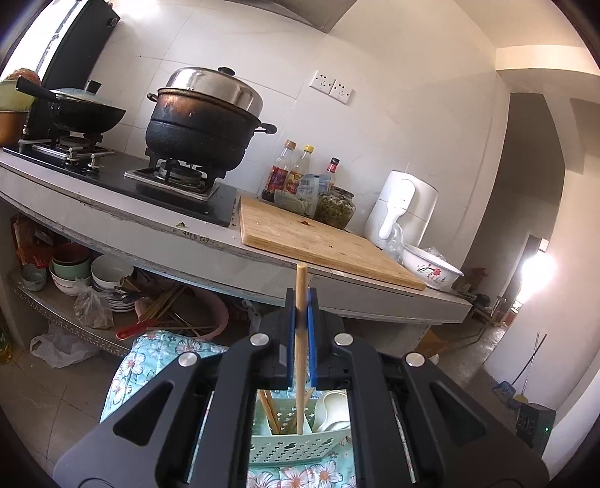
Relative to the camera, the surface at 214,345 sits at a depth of 0.44m.
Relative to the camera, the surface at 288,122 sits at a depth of 0.81m.
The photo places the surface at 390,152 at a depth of 0.95m.
